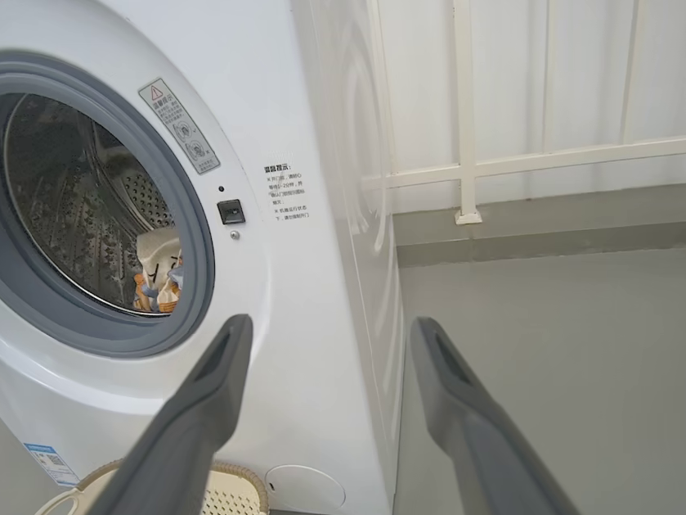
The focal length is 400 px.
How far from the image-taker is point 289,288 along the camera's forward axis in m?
0.359

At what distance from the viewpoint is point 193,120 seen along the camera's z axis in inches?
12.54

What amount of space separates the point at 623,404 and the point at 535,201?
68.4 centimetres

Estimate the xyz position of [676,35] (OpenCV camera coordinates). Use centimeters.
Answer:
(73.6, -48.9, 89.4)

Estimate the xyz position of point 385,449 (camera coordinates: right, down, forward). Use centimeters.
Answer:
(5.1, 23.0, 48.4)

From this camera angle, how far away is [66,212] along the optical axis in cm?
62.5

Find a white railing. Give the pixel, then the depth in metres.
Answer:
(467,91), 0.952 metres

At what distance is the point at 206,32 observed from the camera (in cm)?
27.3

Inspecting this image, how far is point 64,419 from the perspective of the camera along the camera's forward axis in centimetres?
51.6

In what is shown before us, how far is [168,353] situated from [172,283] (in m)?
0.115

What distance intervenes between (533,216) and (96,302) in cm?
104.4

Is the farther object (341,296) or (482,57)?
(482,57)

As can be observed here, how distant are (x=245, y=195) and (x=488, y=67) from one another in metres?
0.858

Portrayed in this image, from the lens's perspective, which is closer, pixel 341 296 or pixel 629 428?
pixel 341 296

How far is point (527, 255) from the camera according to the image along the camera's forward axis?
107.3 centimetres

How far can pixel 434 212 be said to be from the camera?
1.191 meters

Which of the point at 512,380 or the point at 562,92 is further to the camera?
the point at 562,92

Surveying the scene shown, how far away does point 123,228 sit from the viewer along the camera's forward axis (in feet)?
2.335
